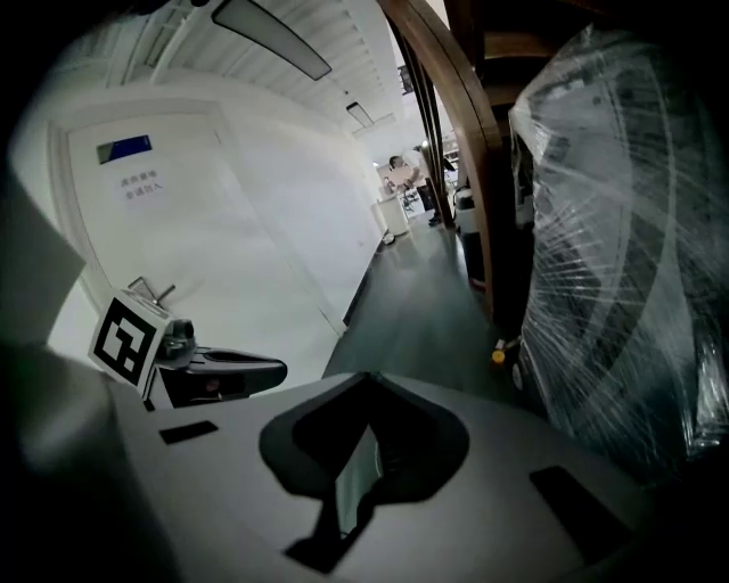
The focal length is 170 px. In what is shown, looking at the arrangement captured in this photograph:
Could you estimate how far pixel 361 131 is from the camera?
322.5 cm

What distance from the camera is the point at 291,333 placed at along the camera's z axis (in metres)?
1.03

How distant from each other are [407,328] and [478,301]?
56.2 centimetres

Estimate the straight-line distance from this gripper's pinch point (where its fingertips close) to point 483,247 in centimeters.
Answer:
99.5

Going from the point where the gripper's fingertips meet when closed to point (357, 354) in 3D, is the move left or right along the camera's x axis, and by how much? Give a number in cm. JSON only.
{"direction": "left", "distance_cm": 7.8}

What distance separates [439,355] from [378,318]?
64.5 cm

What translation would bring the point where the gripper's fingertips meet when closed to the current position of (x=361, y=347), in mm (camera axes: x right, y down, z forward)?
(-45, 378, 1157)

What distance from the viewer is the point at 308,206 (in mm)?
1420

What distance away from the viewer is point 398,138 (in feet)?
12.39

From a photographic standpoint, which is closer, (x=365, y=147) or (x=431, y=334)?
(x=431, y=334)

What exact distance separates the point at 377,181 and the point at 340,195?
2540 mm

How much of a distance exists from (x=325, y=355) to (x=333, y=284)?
637 millimetres

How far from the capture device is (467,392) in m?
0.69

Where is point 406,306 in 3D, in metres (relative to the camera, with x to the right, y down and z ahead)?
(0.319, 0.135, 1.438)

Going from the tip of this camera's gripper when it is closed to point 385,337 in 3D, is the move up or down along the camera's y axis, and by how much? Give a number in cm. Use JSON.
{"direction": "down", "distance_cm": 29.5}

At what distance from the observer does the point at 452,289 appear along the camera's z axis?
1345 mm

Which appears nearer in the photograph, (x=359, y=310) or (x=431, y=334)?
(x=431, y=334)

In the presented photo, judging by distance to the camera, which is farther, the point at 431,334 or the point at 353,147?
the point at 353,147

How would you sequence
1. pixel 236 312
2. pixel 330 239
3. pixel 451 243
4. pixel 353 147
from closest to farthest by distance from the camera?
pixel 236 312 < pixel 330 239 < pixel 451 243 < pixel 353 147

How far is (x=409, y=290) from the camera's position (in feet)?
5.31

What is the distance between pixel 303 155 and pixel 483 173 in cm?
173.6

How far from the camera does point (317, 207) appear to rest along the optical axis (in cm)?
154.9

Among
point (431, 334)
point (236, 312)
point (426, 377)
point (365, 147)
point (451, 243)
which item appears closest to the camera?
point (236, 312)

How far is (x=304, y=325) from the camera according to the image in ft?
3.76

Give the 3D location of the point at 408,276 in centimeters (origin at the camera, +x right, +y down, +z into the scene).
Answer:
(43.5, -16.2, 184.5)

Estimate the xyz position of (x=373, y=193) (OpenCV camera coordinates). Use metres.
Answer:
(0.095, -2.082, 3.362)

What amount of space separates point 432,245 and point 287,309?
1981 millimetres
